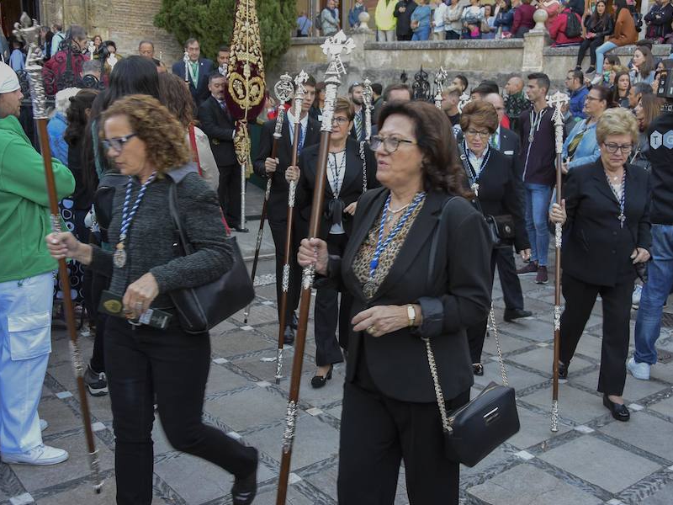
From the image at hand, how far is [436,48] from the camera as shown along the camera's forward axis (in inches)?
747

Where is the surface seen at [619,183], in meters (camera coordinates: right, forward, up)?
(1.92, 5.06, 0.47)

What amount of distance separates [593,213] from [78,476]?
3.59 metres

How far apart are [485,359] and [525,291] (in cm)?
232

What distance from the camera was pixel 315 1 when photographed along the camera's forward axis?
2904 centimetres

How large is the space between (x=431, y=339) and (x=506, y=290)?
14.4 ft

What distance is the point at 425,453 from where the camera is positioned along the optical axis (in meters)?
2.77

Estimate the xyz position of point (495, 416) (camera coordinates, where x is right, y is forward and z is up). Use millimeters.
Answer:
(590, 2779, -609)

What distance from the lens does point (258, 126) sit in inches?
495

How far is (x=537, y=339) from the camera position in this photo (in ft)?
21.6

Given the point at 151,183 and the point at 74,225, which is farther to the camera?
the point at 74,225

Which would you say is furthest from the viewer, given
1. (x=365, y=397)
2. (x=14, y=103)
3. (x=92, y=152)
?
(x=92, y=152)

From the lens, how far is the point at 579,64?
1569cm

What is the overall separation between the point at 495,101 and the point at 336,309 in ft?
9.98

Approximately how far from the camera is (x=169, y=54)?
22666 millimetres

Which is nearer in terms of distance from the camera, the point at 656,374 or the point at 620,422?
the point at 620,422

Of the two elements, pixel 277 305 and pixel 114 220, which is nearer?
pixel 114 220

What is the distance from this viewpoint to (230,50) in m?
10.1

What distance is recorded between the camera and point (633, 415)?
5027mm

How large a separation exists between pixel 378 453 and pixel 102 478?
1789mm

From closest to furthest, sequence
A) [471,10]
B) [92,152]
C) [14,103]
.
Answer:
[14,103] → [92,152] → [471,10]

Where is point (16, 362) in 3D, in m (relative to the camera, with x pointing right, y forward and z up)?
(-1.71, 4.02, -0.59)

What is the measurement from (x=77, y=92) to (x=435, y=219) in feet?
12.6
